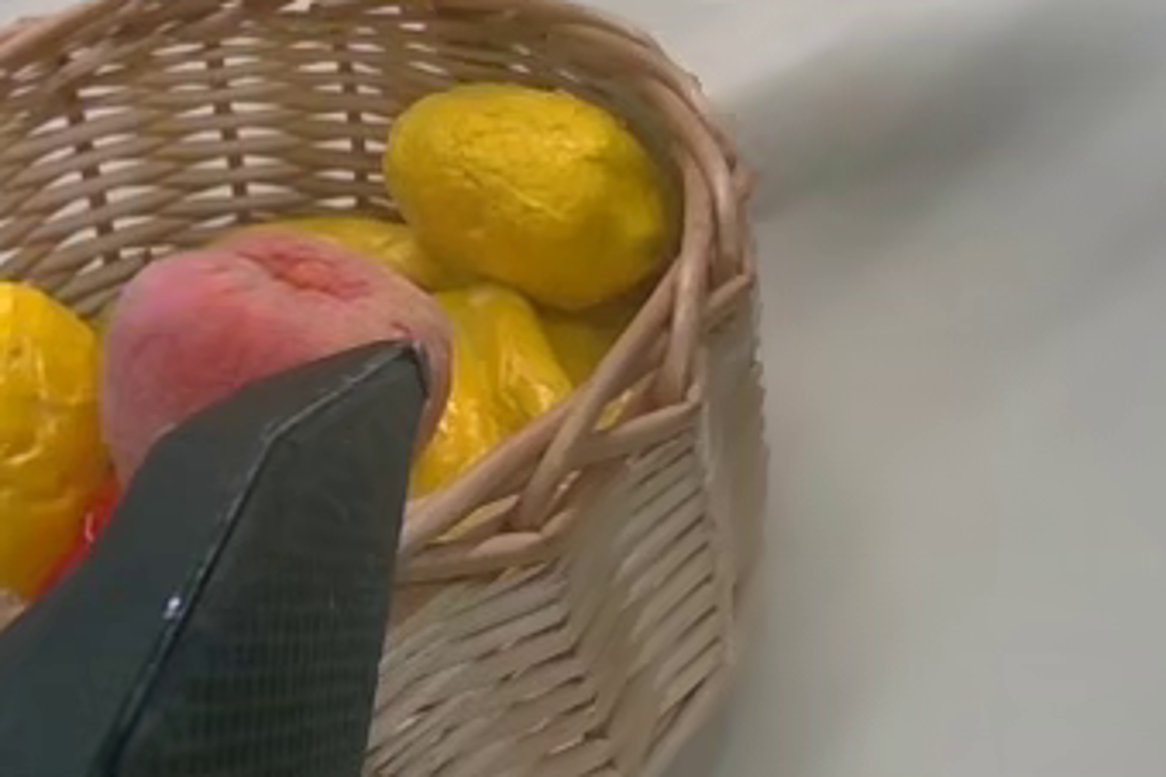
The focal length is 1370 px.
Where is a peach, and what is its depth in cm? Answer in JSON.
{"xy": [211, 321], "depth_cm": 21.8}
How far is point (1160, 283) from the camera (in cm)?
37.1
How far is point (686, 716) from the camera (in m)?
0.243
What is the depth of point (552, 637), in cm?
20.2
